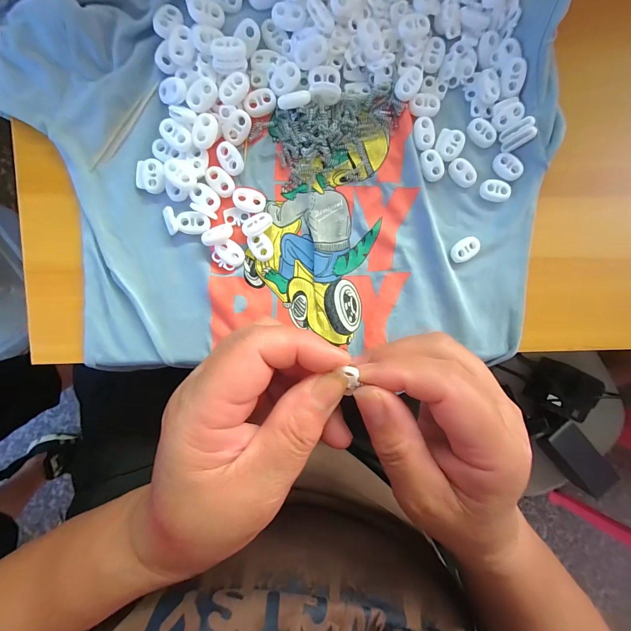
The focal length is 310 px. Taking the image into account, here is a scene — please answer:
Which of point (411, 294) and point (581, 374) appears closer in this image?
point (411, 294)

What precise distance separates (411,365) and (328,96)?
0.631 ft

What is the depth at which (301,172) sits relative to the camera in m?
0.220

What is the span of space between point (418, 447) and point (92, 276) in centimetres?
23.0

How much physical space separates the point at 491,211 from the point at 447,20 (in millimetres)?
132

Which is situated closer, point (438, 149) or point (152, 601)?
point (152, 601)

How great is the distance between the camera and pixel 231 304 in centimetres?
22.0

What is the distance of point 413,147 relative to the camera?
0.224 metres

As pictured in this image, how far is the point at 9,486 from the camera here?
598mm

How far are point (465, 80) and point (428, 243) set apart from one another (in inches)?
4.68

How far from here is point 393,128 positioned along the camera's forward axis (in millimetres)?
224

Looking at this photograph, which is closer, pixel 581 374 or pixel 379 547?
pixel 379 547

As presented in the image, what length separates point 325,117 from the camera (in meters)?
0.214

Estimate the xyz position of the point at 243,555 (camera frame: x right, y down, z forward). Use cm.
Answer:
(-4.8, 16.2, 20.9)

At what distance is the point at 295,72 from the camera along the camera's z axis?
208mm

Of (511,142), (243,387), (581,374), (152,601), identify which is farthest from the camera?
(581,374)

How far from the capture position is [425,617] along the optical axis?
0.692ft

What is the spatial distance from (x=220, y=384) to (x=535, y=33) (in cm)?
29.5

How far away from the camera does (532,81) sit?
0.215m

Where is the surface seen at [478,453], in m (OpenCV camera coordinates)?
(0.063, 0.053, 0.120)

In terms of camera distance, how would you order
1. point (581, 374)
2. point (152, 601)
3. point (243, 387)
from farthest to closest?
point (581, 374) > point (152, 601) > point (243, 387)

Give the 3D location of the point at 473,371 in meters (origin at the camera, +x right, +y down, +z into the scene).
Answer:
(0.067, 0.024, 0.131)
